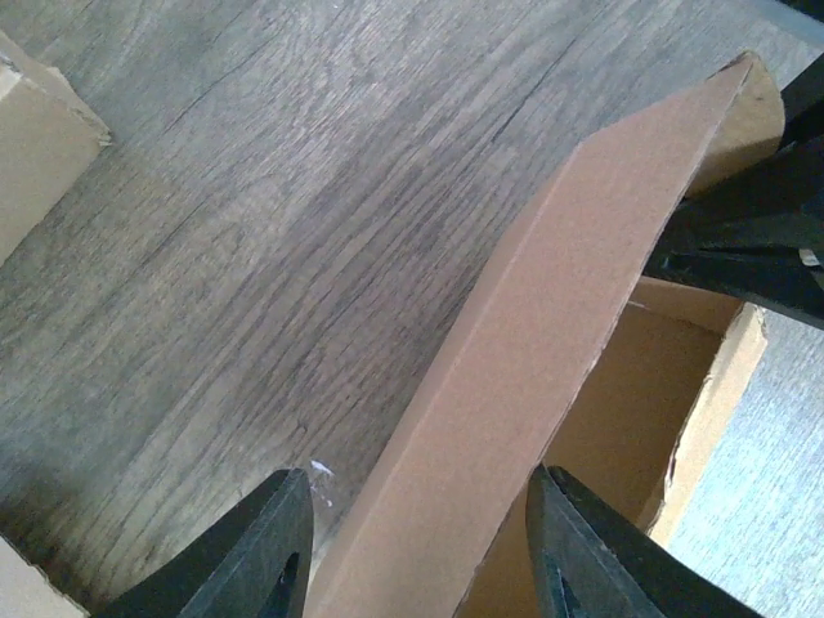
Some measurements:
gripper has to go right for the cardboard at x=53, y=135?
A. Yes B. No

B. No

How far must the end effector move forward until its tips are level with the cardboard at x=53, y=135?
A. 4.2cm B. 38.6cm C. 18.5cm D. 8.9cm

C. 18.5cm

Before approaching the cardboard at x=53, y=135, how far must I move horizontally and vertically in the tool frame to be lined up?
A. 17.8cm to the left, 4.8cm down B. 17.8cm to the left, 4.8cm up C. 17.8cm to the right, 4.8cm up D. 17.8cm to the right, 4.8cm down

B. 17.8cm to the left, 4.8cm up

